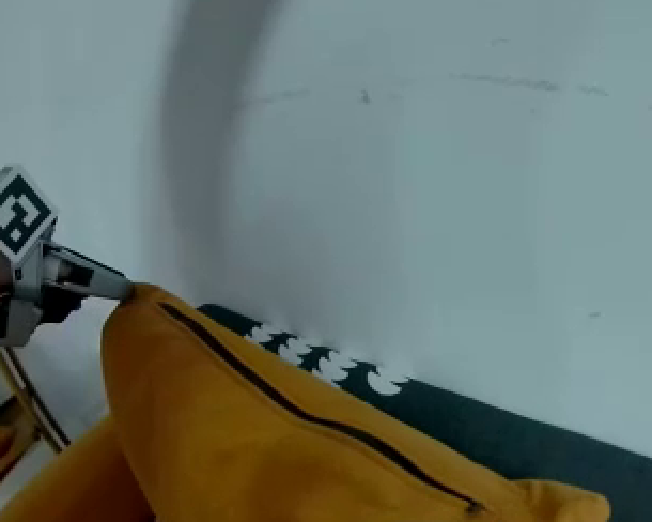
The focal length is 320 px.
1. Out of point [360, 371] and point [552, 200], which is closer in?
point [552, 200]
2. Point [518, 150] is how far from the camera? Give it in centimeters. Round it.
22
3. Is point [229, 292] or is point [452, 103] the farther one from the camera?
point [229, 292]
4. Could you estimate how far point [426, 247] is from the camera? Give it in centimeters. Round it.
30
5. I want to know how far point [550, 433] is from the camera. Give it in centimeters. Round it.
23
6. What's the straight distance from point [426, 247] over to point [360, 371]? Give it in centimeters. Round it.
17
